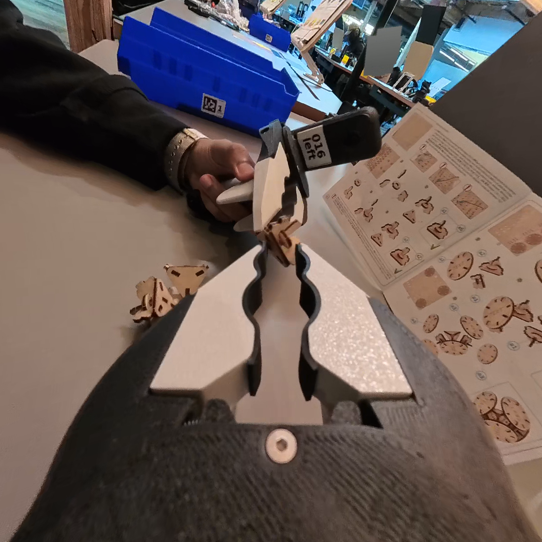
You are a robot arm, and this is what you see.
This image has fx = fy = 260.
Between the surface at (95, 389) and the surface at (237, 246), how far is it? [mm]
221
Along the viewing direction, how far away is the surface at (83, 161)? [mm]
287
From where the camera sits, does the surface at (237, 246) lie nearer than the surface at (375, 321)? (Y/N)
N
Depth to the surface at (95, 389), please. [mm]
66
What's the range from the camera to the surface at (81, 195)? [mm]
254
Quick check: how far is the surface at (83, 161) from the surface at (375, 321)? [mm]
341
